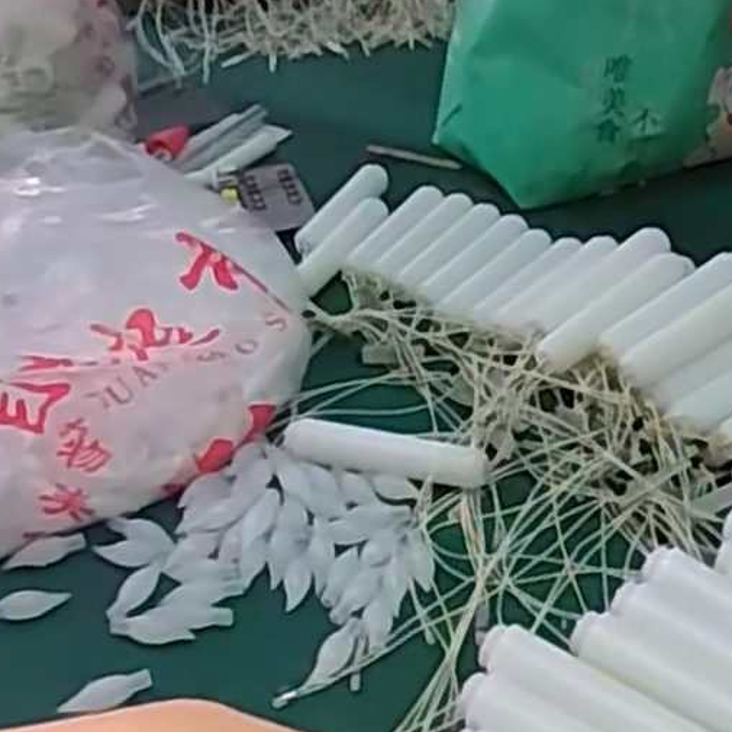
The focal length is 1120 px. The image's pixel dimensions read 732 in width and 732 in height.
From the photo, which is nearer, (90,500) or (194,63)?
(90,500)

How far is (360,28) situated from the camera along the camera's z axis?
943mm

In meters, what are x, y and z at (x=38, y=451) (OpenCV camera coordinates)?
(-0.139, 0.037, 0.484)

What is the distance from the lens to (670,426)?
1.542 ft

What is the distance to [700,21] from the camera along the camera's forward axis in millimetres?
593

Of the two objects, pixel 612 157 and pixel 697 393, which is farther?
pixel 612 157

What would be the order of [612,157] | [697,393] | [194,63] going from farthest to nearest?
[194,63], [612,157], [697,393]

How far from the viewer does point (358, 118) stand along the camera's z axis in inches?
32.22

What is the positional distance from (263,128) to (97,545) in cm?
40.6

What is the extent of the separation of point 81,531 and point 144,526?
2.6cm

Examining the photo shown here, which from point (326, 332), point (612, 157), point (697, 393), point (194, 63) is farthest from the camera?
point (194, 63)

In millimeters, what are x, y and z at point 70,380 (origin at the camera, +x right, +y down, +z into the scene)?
(-126, 6, 485)

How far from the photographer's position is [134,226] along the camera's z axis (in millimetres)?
504

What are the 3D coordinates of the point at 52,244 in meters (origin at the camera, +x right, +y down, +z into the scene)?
(-0.130, -0.051, 0.477)

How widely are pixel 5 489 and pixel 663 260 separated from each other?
1.033 ft

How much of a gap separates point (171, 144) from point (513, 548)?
1.452ft

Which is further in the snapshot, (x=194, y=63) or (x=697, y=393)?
(x=194, y=63)

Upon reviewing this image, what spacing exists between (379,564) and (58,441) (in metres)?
0.150

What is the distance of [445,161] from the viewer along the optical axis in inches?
29.10

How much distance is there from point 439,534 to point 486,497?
2.7 cm

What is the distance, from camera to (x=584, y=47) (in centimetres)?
62.3

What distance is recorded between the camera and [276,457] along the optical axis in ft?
1.669

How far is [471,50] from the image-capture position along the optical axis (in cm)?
68.1
